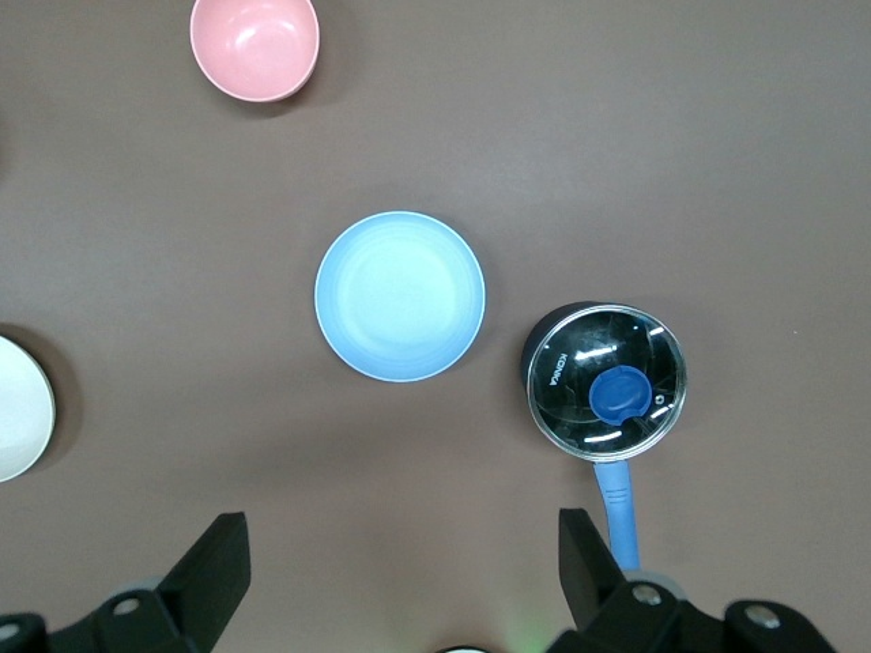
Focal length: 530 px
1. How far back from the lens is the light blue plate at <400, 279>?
The camera is 24.8 inches from the light blue plate at <400, 279>.
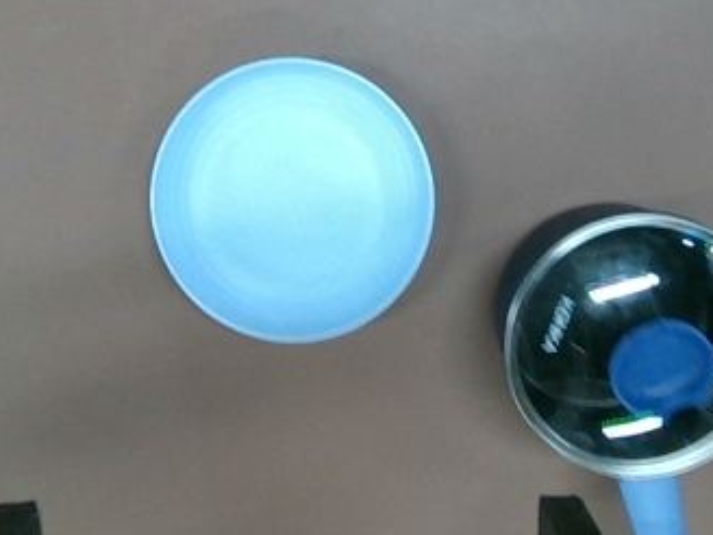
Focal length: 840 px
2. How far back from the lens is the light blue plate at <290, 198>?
The camera is 23.9 inches from the light blue plate at <290, 198>.
